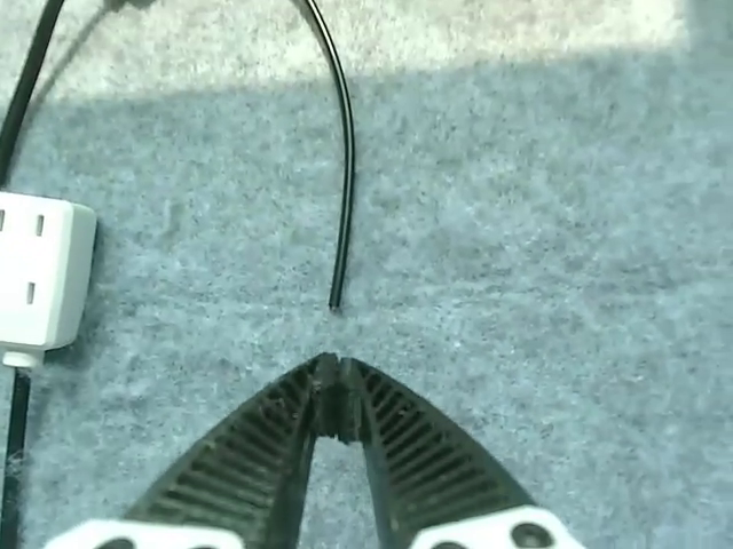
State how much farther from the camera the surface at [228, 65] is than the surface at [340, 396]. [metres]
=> 0.075
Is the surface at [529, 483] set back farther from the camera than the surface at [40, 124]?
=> No.
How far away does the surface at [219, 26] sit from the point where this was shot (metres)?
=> 0.193
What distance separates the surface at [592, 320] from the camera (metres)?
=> 0.169
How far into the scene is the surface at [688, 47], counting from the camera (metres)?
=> 0.178
